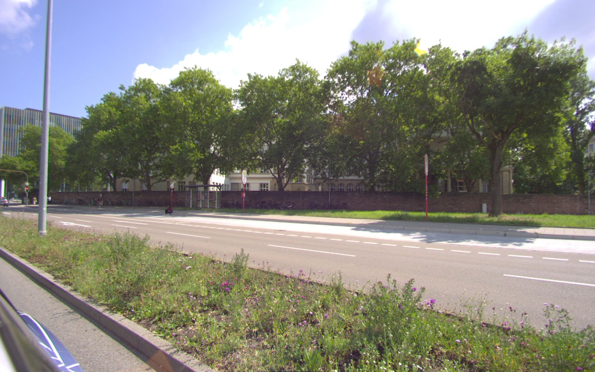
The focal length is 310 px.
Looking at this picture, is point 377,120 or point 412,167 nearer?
point 377,120

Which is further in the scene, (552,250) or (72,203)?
(72,203)

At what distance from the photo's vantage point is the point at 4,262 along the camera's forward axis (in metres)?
6.87

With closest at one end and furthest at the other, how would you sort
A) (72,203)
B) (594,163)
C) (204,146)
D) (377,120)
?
1. (377,120)
2. (204,146)
3. (594,163)
4. (72,203)

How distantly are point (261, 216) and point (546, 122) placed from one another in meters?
18.4

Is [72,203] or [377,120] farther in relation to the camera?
[72,203]

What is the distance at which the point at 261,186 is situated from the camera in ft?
244

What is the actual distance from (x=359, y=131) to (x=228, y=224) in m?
17.6

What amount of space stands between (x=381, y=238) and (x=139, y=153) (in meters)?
33.3

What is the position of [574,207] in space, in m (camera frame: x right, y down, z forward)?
(31.55, 2.42, 34.62)

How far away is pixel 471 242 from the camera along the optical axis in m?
11.0

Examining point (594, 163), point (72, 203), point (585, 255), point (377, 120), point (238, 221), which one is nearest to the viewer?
point (585, 255)

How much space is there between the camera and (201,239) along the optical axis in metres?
11.1

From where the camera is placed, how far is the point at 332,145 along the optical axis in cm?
3155

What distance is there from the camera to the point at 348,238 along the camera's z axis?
39.5ft

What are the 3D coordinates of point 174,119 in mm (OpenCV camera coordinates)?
(-14072, -7584, 36813)

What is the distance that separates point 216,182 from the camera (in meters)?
60.1

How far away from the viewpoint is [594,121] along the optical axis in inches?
1828

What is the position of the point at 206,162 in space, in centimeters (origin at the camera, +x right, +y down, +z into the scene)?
(-1027, -258, 3663)

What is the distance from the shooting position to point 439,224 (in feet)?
51.0

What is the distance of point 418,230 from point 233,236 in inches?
329

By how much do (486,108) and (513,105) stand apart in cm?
150

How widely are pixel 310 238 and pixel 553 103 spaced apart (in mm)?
13762
